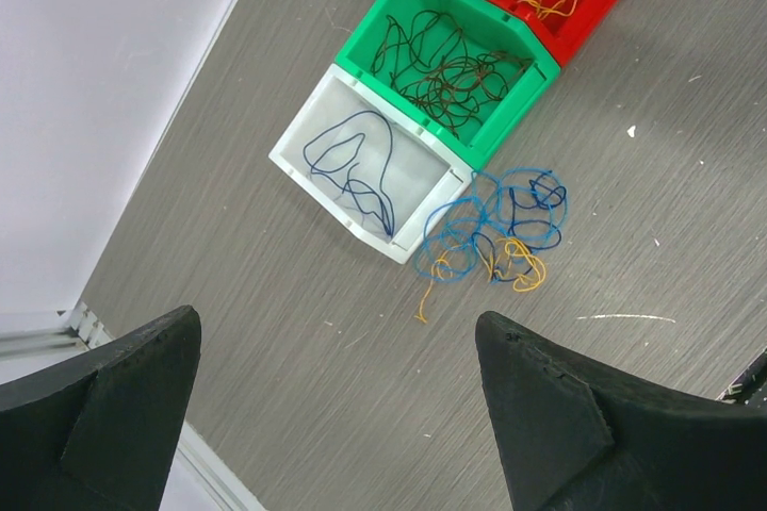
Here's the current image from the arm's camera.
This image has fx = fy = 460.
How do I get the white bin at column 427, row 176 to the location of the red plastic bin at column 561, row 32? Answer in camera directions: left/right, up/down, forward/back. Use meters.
right: 0.106 meters, up: 0.115 meters and back: 0.092 meters
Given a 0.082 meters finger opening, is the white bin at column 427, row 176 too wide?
yes
